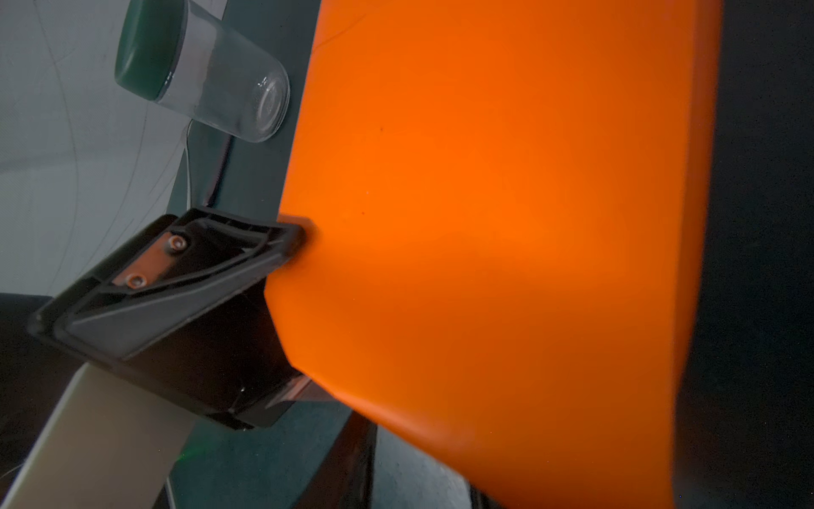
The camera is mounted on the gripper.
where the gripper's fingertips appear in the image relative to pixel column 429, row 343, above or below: below
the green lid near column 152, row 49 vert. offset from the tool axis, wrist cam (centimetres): 11.7 up
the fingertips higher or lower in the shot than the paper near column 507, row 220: lower
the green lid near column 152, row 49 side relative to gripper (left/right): left
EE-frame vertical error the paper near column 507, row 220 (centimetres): 6.5 up
